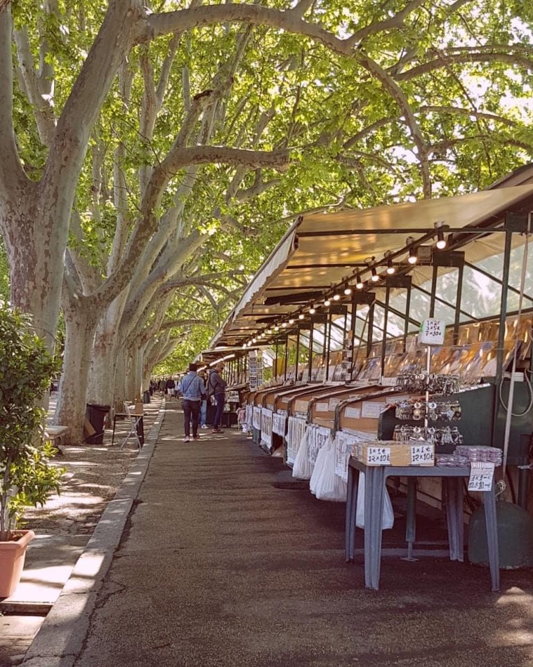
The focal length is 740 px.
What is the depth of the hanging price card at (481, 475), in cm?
528.1
